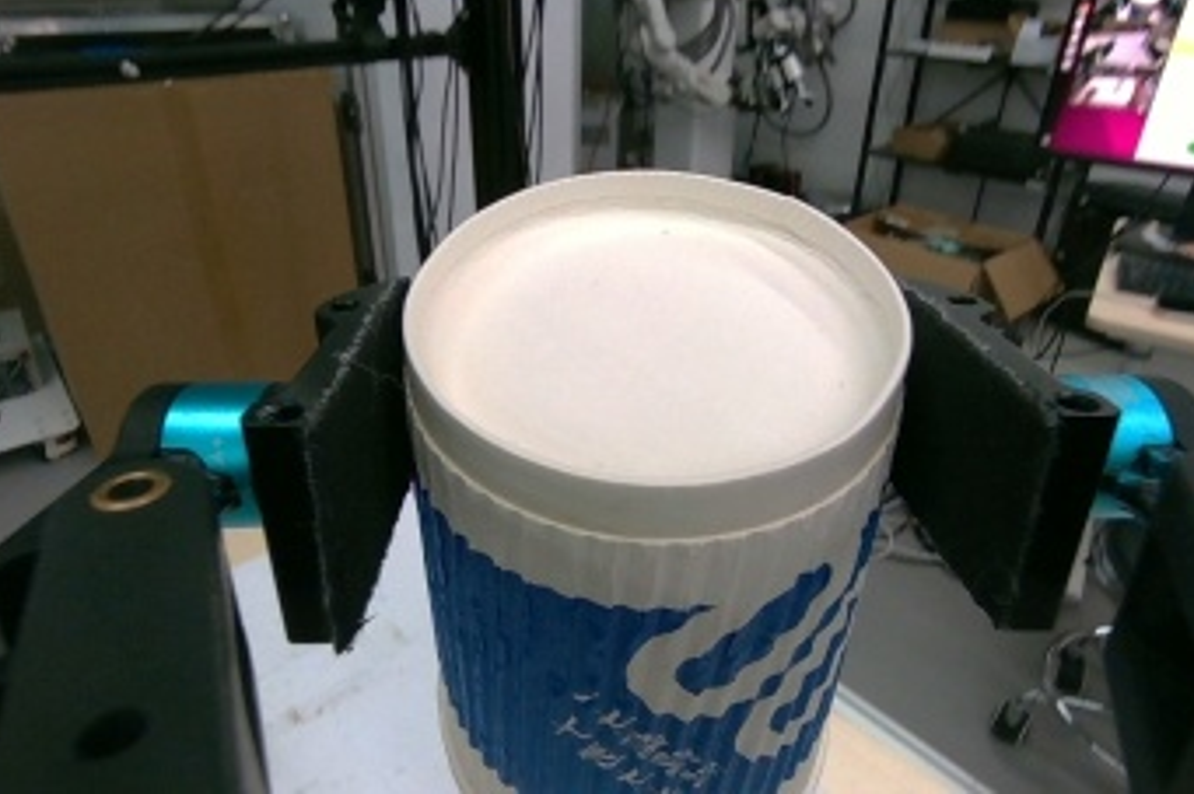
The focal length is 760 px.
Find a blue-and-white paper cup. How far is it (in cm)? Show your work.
Position in the image: (660, 323)
Endpoints: (421, 482), (880, 482)
Size in the image = 880 − 421 = 459 px
True size ≈ 5.3 cm
Depth = focal length × true size ÷ size in the image = 760 × 5.3 ÷ 459 = 8.8 cm
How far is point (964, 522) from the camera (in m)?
0.09
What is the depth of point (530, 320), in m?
0.10
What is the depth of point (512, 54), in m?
1.30
